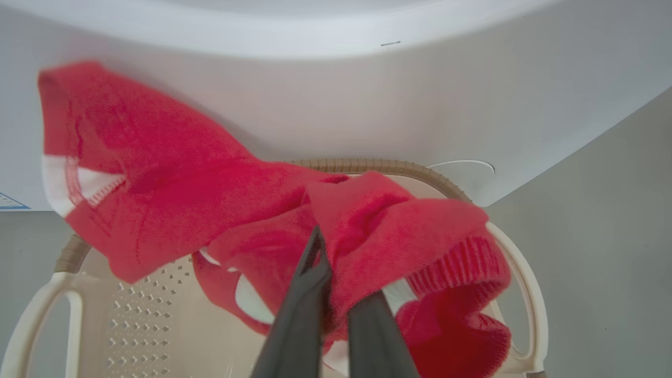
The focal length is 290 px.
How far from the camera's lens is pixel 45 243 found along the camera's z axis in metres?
0.288

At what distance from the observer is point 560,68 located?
0.184m

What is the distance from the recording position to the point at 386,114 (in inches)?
8.22

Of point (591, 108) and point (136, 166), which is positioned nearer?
point (136, 166)

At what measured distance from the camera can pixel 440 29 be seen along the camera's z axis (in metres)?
0.153

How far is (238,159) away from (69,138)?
0.091 meters

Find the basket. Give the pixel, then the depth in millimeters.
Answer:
(39,320), 152 millimeters

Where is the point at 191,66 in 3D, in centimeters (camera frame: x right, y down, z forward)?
(-8.0, -6.7, 15.9)

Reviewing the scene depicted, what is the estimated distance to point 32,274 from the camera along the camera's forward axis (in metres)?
0.273

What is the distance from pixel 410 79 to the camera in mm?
182

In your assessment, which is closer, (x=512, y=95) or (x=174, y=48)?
(x=174, y=48)

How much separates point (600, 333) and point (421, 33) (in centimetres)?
47.4

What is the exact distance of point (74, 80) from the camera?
5.81 inches

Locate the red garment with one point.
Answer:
(204, 196)

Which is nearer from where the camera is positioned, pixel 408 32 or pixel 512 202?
pixel 408 32

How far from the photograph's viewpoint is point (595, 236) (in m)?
0.444

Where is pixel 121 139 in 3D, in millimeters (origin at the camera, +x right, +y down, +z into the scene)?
(-119, -28, 156)

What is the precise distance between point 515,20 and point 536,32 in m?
0.018

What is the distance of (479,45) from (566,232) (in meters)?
0.418
